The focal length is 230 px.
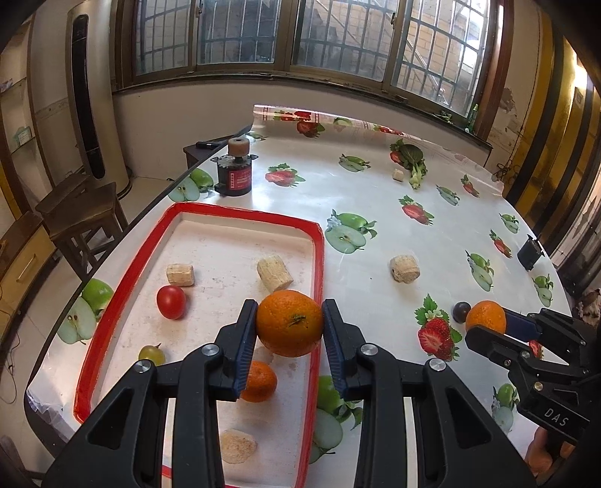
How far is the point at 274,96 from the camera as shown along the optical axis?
114.5 centimetres

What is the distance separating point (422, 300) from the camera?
259 mm

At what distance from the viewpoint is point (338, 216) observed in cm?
35.9

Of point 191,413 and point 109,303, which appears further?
point 109,303

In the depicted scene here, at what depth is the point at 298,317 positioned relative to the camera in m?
0.105

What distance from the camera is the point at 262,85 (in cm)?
110.5

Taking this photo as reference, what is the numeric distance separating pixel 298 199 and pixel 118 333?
1.064ft

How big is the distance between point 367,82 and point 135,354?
152.3 cm

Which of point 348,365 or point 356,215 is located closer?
point 348,365

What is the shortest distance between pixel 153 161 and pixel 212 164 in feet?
5.528

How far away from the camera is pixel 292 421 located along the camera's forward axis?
0.156 metres

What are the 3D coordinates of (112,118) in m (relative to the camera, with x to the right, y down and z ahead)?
(-1.336, -0.973, 1.168)

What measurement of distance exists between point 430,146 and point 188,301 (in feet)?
2.226

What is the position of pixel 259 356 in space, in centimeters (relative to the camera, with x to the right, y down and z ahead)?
(-2.7, 10.2, 19.6)

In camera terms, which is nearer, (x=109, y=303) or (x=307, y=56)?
(x=109, y=303)

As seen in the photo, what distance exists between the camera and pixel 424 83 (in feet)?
3.344

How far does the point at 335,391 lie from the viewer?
179mm

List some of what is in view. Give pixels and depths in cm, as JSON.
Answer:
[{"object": "red tray", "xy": [240, 214], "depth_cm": 29.5}, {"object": "tomato", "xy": [171, 301], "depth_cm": 19.6}, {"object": "orange", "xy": [289, 323], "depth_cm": 10.3}]
